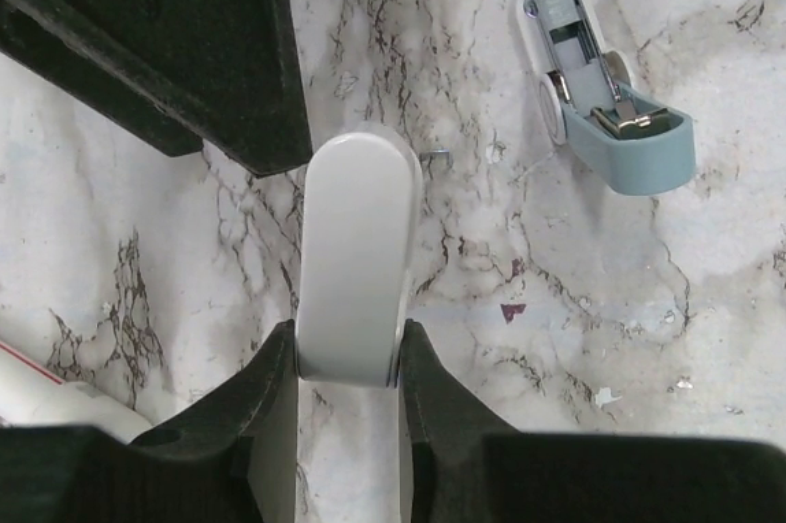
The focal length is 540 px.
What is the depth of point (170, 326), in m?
0.240
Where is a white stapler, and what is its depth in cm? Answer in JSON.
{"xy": [359, 234], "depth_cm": 11.2}
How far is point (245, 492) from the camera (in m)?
0.070
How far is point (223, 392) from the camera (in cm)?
9.5
